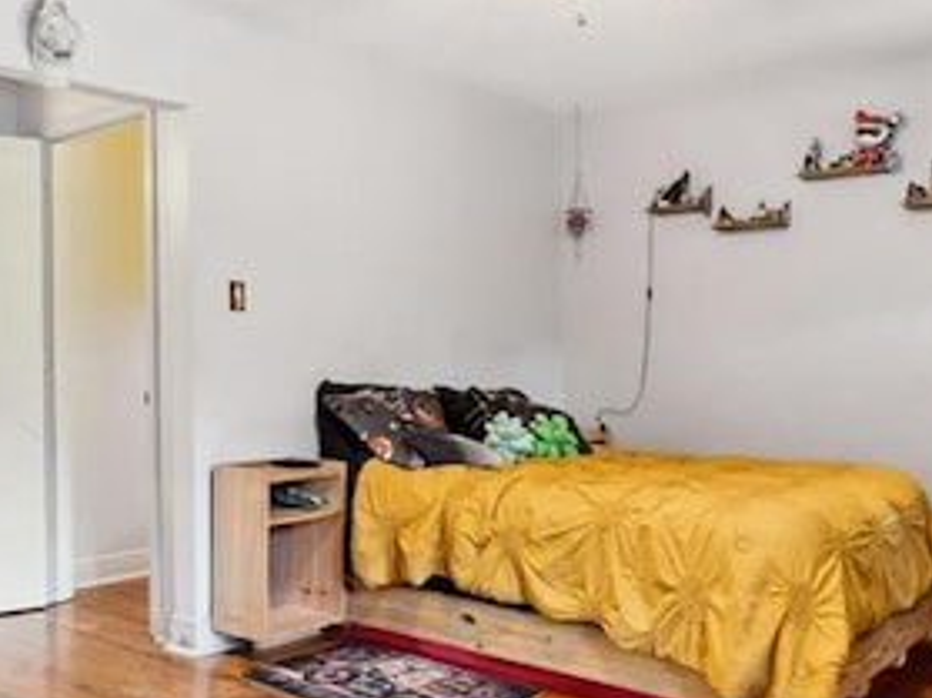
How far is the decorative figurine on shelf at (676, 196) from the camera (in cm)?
527.3
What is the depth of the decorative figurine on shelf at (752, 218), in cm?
501.8
